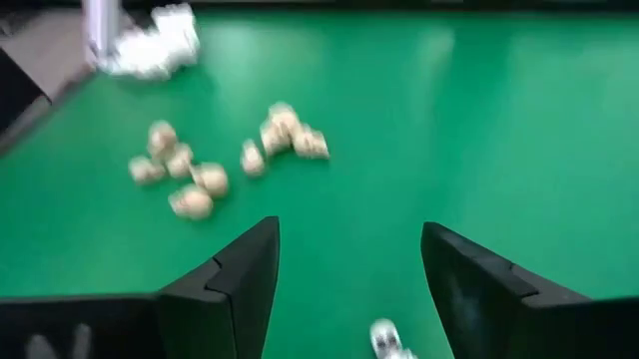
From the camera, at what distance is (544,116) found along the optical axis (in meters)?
0.21

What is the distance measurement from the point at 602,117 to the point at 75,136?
14.84 inches

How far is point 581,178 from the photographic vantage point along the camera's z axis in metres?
0.18

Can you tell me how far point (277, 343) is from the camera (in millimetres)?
146

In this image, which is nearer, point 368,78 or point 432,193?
point 432,193

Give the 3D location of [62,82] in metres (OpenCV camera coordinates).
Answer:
(-0.244, -0.092, 0.301)

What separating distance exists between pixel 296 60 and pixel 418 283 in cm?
21.3

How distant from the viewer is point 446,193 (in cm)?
18.4

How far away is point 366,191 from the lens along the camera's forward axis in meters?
0.19

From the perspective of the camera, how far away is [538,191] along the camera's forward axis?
0.585 ft

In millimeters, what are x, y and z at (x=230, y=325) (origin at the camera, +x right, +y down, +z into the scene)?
(-19, 29, 65)

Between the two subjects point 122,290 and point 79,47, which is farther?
point 79,47

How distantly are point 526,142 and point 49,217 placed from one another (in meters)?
0.30

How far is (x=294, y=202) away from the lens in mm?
192

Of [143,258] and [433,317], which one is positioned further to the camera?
[143,258]

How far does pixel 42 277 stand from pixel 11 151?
13.4 cm

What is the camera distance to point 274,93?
259mm

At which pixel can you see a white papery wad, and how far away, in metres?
(150,45), 0.279 metres
